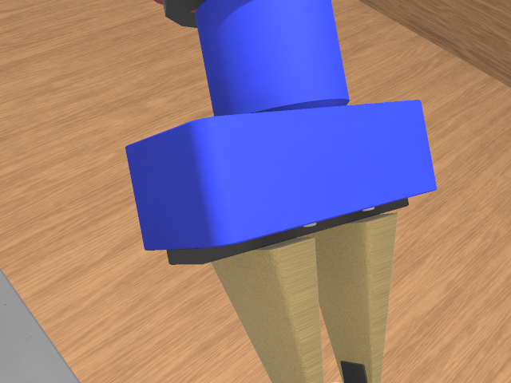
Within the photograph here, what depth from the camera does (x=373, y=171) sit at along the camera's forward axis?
220mm

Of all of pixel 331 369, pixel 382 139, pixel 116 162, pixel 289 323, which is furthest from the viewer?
pixel 116 162

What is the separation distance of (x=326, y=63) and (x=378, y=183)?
5.1cm

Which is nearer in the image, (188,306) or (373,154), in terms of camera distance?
(373,154)

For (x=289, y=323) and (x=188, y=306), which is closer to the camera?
(x=289, y=323)

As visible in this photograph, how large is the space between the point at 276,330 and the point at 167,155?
0.256ft

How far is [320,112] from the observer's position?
0.673ft

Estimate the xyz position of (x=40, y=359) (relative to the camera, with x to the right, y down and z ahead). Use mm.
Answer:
(-203, 159, 529)

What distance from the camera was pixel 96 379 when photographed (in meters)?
1.15

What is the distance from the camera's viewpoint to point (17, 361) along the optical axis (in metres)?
0.52

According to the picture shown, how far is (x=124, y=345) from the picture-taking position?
1.21 metres

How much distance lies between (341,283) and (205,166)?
9.7 cm

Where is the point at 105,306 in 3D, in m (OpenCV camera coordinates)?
(-0.336, 0.257, 1.256)

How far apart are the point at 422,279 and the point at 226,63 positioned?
54.78 inches

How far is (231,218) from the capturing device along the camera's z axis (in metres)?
0.17

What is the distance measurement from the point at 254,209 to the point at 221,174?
0.053 ft

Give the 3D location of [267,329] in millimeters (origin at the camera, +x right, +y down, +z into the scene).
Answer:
(4, 53, 215)

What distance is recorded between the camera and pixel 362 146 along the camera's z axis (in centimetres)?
21.8

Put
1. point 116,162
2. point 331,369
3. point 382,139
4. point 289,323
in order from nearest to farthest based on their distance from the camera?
point 289,323, point 382,139, point 331,369, point 116,162

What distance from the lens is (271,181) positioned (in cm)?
18.7

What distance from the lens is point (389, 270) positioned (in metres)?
0.24

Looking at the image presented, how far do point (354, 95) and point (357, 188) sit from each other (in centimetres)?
177.2
